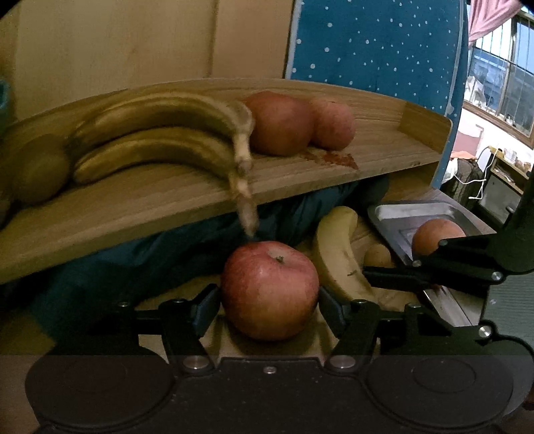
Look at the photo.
Given that the metal tray at pixel column 395, row 220 won't move, must the red apple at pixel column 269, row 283 go left or right to reach it? Return JSON. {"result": "right"}
Answer farther or closer: relative to the camera, which way must the metal tray at pixel column 395, row 220 move to reach the red apple? Return JSON. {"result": "closer"}
Would the red apple be too wide to fit between fingers spread 3 cm apart? Return JSON. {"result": true}
